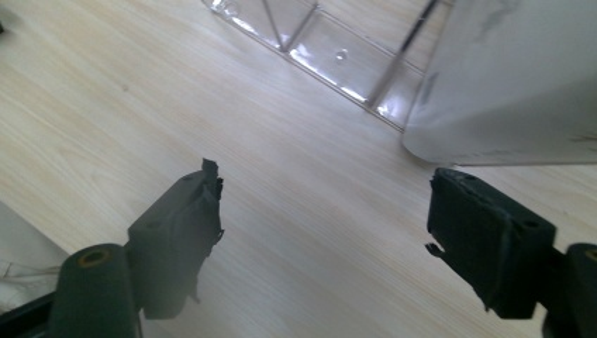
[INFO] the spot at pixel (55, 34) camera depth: 274 mm.
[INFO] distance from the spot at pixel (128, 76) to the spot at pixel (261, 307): 225 mm.
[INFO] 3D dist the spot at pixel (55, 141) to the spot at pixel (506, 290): 338 mm.
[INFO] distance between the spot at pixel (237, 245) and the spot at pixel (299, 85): 139 mm.
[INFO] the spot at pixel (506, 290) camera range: 67 mm.
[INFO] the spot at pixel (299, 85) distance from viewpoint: 243 mm.
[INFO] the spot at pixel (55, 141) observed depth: 272 mm.
